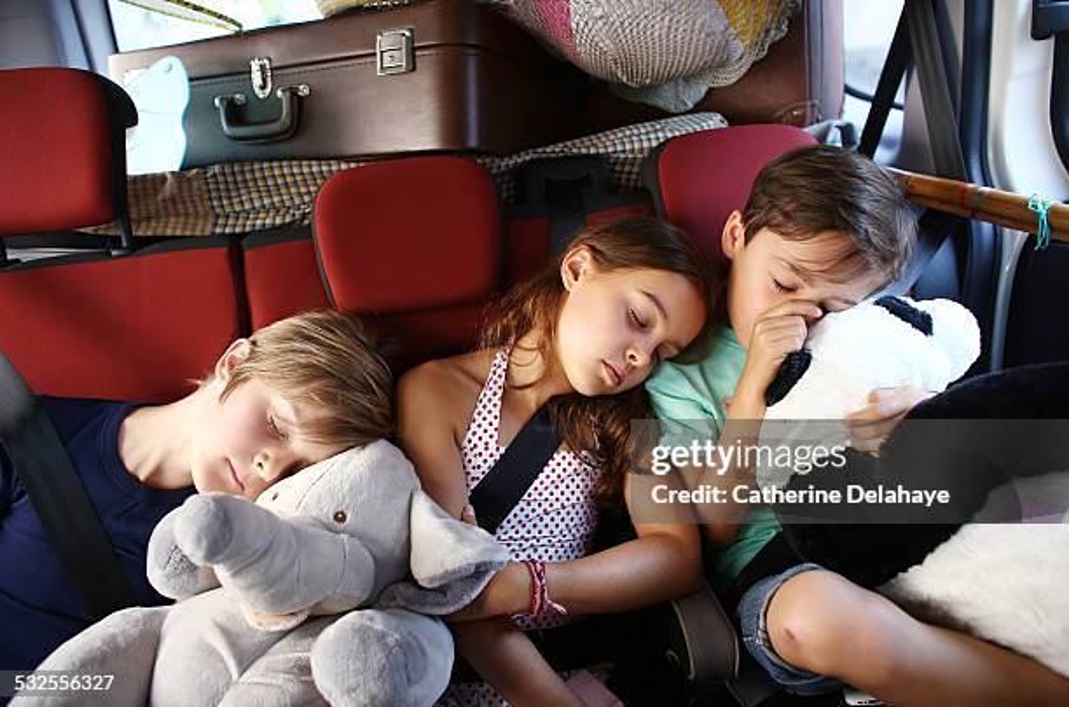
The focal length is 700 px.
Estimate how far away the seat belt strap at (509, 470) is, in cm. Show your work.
Endpoints: (553, 421), (476, 521)
True size ≈ 19.7 cm
Size in the image = √((553 - 476)² + (521 - 421)²) = 126 px
Depth = focal length × true size / size in the image = 700 × 19.7 / 126 = 109.4 cm
